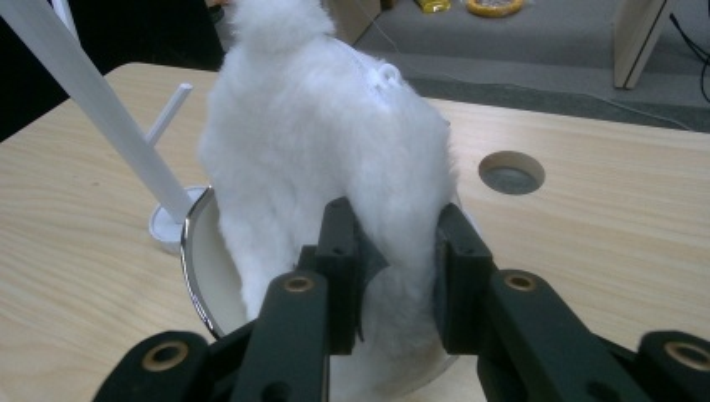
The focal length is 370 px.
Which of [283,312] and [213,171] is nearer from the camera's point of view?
[283,312]

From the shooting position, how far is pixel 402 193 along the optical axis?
8.2 centimetres

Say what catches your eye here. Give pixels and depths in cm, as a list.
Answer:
- pole (101, 108): 20.7 cm
- plush (327, 126): 9.1 cm

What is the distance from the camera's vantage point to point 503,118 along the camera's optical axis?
1.100 ft

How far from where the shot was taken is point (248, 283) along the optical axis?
174 mm

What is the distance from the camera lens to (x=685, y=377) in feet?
0.164

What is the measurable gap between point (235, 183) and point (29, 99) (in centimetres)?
90.3

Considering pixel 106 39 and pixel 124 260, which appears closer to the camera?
pixel 124 260

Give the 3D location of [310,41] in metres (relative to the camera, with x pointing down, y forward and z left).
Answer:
(-0.042, 0.096, 0.012)

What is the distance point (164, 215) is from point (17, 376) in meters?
0.133

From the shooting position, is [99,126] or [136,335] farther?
[136,335]

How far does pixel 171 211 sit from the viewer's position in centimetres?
27.4

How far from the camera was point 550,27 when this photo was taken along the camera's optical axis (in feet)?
5.692

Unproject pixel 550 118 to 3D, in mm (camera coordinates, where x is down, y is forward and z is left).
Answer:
(-75, 326, -176)

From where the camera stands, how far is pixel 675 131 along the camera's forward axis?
0.971 ft

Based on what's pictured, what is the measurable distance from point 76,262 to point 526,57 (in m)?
1.759

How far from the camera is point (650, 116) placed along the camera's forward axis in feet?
4.103

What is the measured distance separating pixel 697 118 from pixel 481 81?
0.726 m
